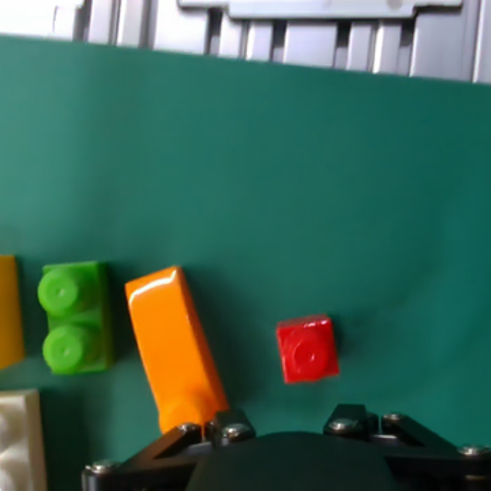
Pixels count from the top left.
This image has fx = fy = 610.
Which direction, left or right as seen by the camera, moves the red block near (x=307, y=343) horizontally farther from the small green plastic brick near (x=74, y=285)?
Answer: right
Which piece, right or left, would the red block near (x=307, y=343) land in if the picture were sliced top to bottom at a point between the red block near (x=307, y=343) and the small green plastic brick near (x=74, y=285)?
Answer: right
